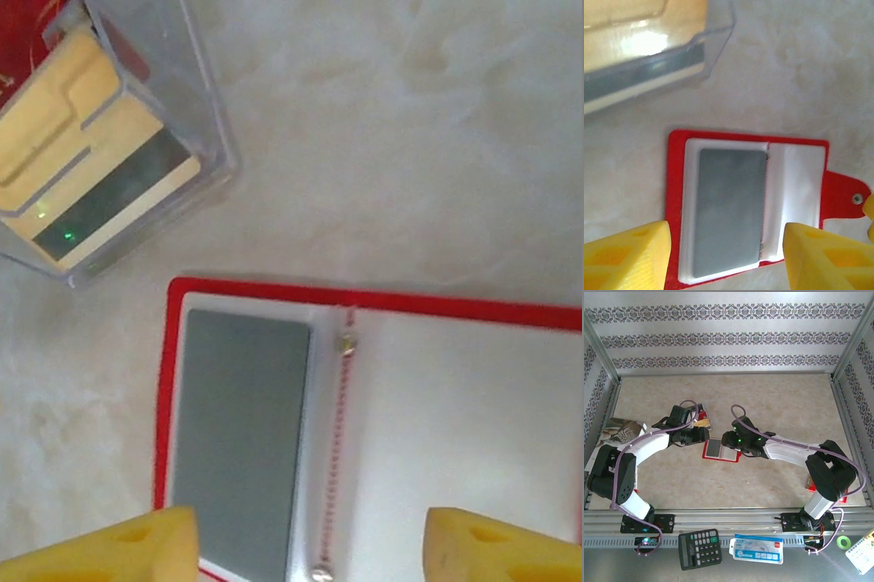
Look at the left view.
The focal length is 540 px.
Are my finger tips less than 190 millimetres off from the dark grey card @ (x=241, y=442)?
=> yes
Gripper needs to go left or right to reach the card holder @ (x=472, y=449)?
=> I'd say right.
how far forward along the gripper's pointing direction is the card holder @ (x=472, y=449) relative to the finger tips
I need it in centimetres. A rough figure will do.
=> It's 4 centimetres.
